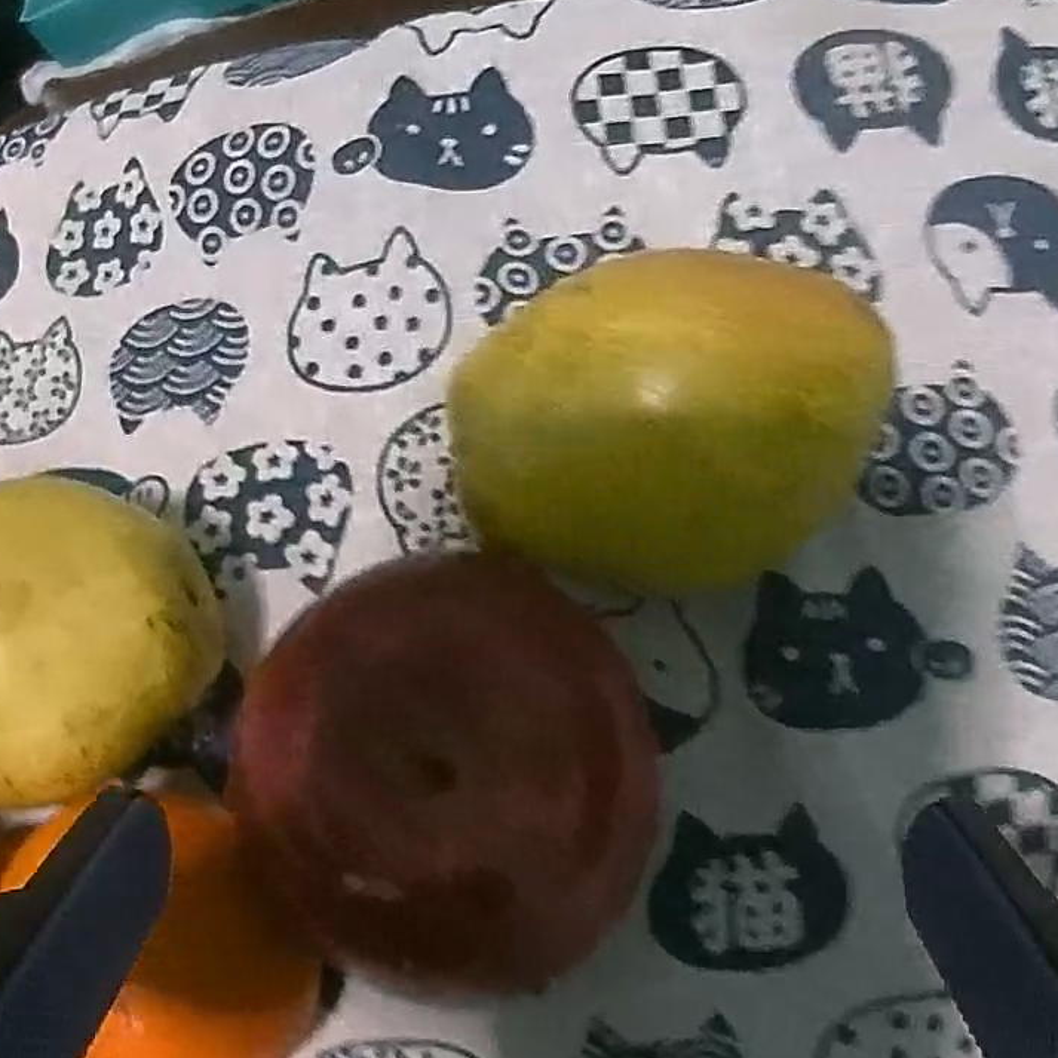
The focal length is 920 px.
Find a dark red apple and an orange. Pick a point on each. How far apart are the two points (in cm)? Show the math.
Dark red apple: pixel (442, 785), depth ≈ 12.7 cm
Orange: pixel (212, 1006), depth ≈ 13.0 cm
Gap across the image ≈ 5.7 cm
Depth gap = 13.0 − 12.7 = 0.3 cm
Distance = √(gap across the image² + depth gap²) = √(5.7² + 0.3²) = 5.7 cm
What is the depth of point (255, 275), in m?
0.211
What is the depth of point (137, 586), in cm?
15.5
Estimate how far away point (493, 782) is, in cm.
12.7
